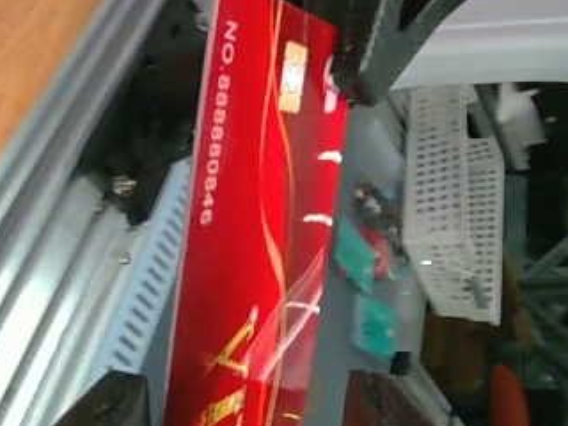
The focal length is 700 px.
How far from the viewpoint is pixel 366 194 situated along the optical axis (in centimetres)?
83.2

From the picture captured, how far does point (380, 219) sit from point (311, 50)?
0.750m

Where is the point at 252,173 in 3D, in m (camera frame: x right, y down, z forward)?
(-0.005, -0.006, 0.102)

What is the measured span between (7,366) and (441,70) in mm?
305

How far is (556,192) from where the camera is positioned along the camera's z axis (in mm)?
3713

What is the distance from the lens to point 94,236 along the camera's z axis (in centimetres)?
45.6

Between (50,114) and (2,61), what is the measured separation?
46 millimetres

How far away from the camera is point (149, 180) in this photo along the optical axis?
48.6 cm

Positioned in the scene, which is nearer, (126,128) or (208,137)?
(208,137)

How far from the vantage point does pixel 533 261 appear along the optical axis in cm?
366.2

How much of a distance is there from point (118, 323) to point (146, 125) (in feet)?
0.462

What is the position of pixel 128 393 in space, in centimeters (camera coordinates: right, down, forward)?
(-1.9, 2.2, 8.7)

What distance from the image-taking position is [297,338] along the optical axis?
0.417 ft

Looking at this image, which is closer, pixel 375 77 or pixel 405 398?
pixel 405 398

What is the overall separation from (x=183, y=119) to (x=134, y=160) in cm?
4.7

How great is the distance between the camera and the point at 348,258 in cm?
76.7

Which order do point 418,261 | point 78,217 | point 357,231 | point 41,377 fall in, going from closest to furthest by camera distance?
point 41,377 → point 78,217 → point 357,231 → point 418,261

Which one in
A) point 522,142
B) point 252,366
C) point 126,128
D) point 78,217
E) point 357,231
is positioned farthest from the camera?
point 522,142

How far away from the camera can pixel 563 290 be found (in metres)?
3.514

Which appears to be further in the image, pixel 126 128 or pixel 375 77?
pixel 126 128

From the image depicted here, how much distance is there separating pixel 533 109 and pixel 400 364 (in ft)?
2.355

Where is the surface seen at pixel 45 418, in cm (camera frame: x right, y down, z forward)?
(-14.0, 11.9, 40.6)

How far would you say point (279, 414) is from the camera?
0.125m
